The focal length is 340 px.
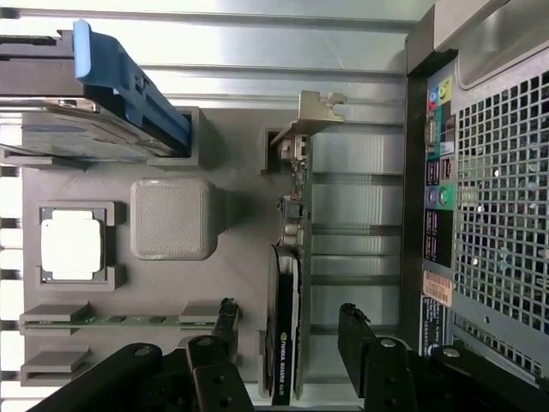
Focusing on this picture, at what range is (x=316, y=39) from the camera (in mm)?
259

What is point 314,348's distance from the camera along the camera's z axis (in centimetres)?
26.7

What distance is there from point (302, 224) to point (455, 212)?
99 mm

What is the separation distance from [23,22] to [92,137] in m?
0.18

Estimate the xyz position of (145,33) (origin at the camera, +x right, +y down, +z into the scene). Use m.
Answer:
(-0.099, -0.136, 0.257)

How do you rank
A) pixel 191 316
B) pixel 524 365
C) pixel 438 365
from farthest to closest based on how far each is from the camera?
pixel 191 316 → pixel 524 365 → pixel 438 365

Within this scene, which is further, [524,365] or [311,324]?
[311,324]

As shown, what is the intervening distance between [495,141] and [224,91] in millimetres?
184

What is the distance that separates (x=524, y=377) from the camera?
0.15 m

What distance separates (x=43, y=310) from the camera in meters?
0.24

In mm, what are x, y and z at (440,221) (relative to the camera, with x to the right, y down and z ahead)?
(112, 7, 225)

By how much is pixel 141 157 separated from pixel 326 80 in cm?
14.9

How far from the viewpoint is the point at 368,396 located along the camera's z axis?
7.6 cm

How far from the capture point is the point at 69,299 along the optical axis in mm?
253

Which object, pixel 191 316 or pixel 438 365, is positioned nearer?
pixel 438 365

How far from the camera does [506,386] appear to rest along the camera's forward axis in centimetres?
8.0

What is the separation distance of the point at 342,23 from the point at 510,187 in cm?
17.7

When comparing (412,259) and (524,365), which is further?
(412,259)

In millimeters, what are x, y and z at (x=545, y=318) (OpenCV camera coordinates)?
(113, 45, 139)

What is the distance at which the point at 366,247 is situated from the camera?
0.27 m

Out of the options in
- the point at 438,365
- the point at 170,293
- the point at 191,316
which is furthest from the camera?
the point at 170,293

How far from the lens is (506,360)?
165 mm

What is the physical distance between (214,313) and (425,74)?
0.23m
